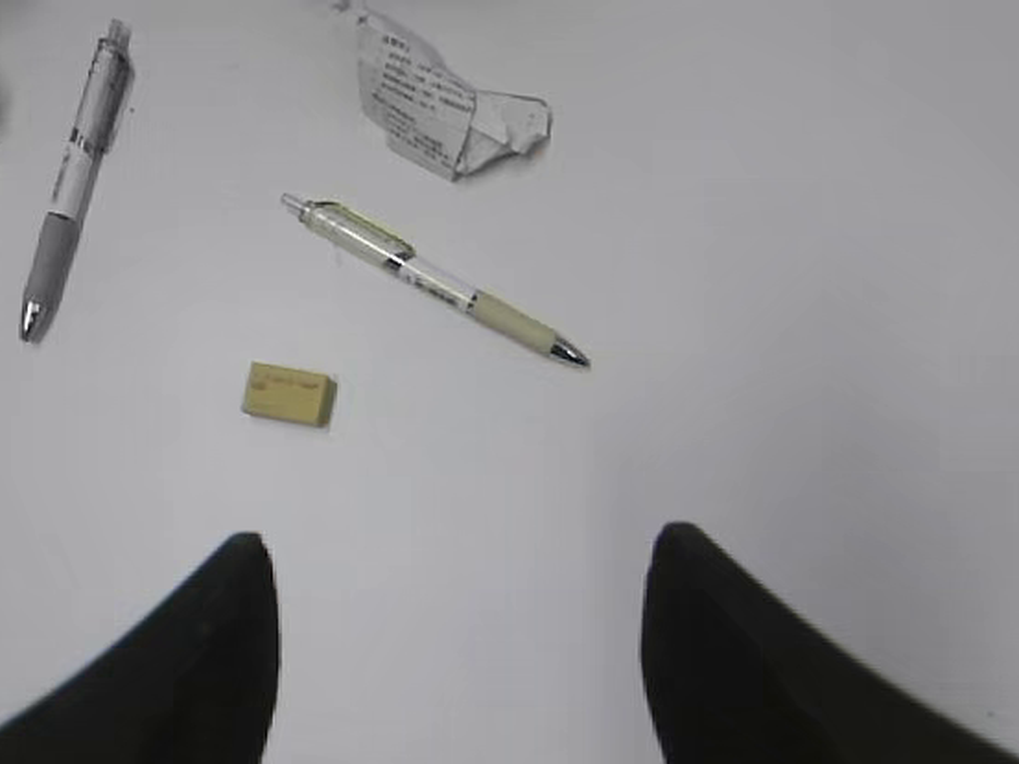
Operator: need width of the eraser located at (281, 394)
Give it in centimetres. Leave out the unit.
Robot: 2.0
